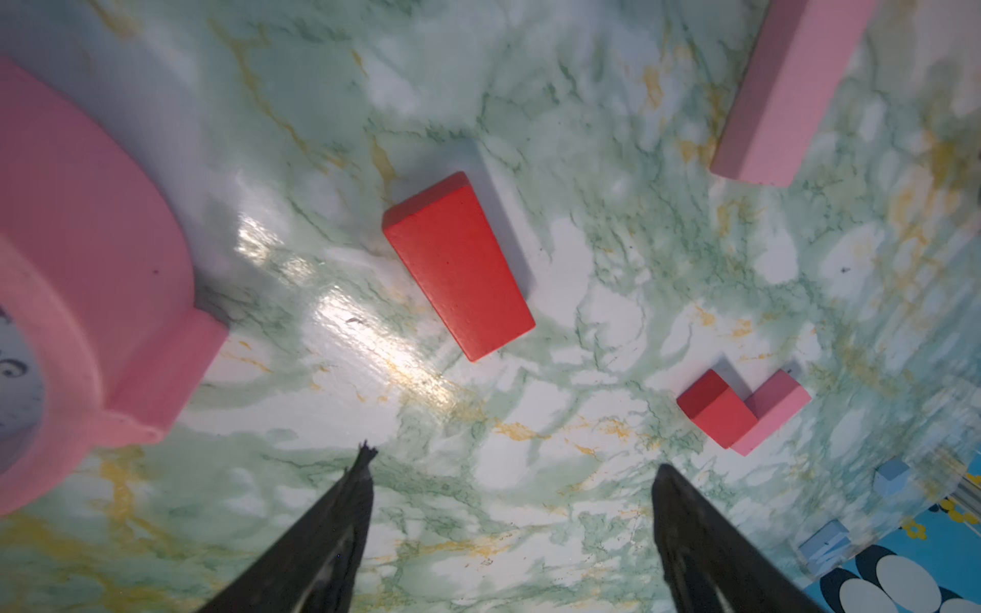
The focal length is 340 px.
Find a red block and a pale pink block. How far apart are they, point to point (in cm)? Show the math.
Red block: pixel (437, 231), depth ≈ 10.6 cm
Pale pink block: pixel (812, 30), depth ≈ 11.2 cm
Gap across the image ≈ 13.6 cm
Depth gap = 11.2 - 10.6 = 0.6 cm
Total distance = √(gap across the image² + depth gap²) = √(13.6² + 0.6²) = 13.6 cm
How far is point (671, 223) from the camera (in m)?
0.15
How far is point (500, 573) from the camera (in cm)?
26.2
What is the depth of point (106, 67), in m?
0.08
